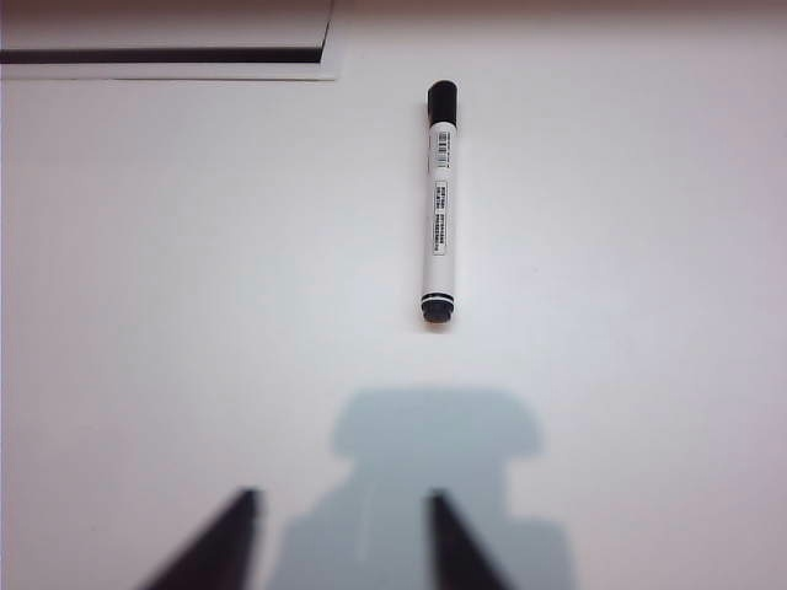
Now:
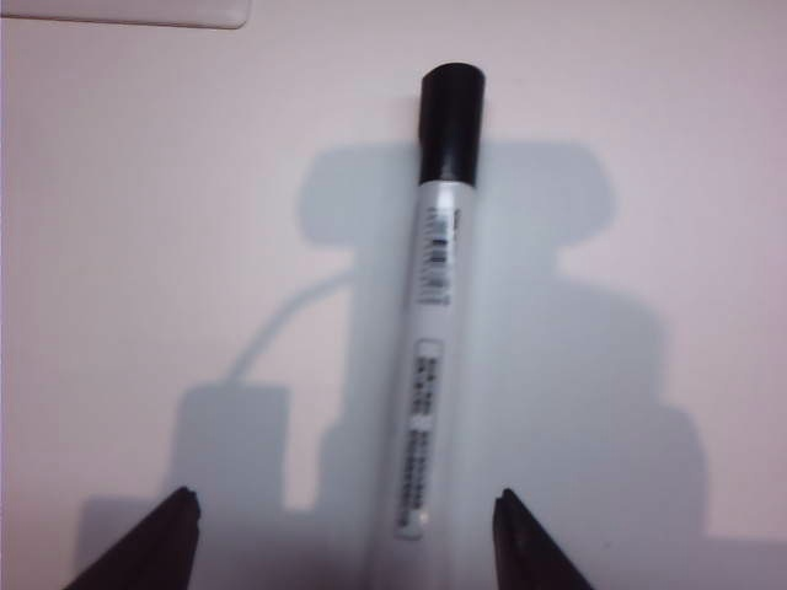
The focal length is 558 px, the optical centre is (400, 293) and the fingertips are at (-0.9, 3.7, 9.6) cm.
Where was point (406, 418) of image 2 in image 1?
[433, 211]
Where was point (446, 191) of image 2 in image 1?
[443, 125]
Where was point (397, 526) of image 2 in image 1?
[434, 250]
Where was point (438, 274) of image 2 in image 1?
[442, 156]
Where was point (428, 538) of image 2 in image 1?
[447, 255]
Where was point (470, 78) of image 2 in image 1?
[450, 86]
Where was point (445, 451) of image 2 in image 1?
[452, 224]
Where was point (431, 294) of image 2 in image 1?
[440, 163]
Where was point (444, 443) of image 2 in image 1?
[452, 220]
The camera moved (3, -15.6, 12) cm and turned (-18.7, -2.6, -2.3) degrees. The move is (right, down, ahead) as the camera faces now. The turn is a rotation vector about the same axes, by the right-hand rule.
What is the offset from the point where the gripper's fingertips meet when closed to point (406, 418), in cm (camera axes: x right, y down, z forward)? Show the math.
Same point in image 1: (433, 211)
Lens distortion: small
Corrected for the turn = (433, 211) rotated by (18.7, 2.6, 2.3) degrees = (471, 9)
Shift in y = 9 − 418 = -409 px
Pixels from centre = 9 − 293 = -284 px
Depth = (focal length × move down − pixels from centre × move ahead) / shift = (558 × (-15.6) − (-284) × 12) / (-409) = (-8704.8 − (-3408)) / (-409) = -5296.8 / (-409) = 13.0 cm
Right of the camera = (x − centre x) × depth / focal length = (406 − 400) × 13.0 / 558 = 0.1 cm
Down from the camera = (y − centre y) × depth / focal length = (418 − 293) × 13.0 / 558 = 2.9 cm
Offset = (right, down, depth) − fingertips = (0.1, 2.9, 13.0) − (-0.9, 3.7, 9.6) = (1.0, -0.8, 3.4) cm
Would closing now pinch that exact spot? no
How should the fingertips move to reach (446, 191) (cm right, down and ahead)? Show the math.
Same point in image 1: (443, 125)
Lens distortion: small
Corrected for the turn = (443, 125) rotated by (18.7, 2.6, 2.3) degrees = (491, -103)
Shift in y = -103 − 191 = -294 px
Pixels from centre = -103 − 293 = -396 px
Depth = (focal length × move down − pixels from centre × move ahead) / shift = (558 × (-15.6) − (-396) × 12) / (-294) = (-8704.8 − (-4752)) / (-294) = -3952.8 / (-294) = 13.4 cm
Right of the camera = (x − centre x) × depth / focal length = (446 − 400) × 13.4 / 558 = 1.1 cm
Down from the camera = (y − centre y) × depth / focal length = (191 − 293) × 13.4 / 558 = -2.4 cm
Offset = (right, down, depth) − fingertips = (1.1, -2.4, 13.4) − (-0.9, 3.7, 9.6) = (2.0, -6.1, 3.8) cm
Would closing now pinch that exact spot? no
